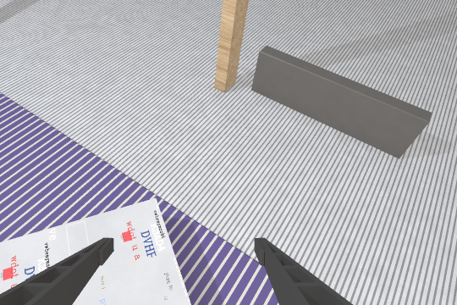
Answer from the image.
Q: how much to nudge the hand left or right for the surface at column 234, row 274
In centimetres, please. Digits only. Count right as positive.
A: 3.8
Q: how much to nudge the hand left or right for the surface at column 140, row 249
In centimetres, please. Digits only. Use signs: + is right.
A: -4.5
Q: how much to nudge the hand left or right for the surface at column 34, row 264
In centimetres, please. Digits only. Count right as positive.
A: -12.9
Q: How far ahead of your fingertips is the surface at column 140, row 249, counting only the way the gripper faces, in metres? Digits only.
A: 0.119
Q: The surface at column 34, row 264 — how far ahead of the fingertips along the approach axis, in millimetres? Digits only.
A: 106
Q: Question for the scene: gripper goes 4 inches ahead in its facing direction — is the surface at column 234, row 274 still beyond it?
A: yes
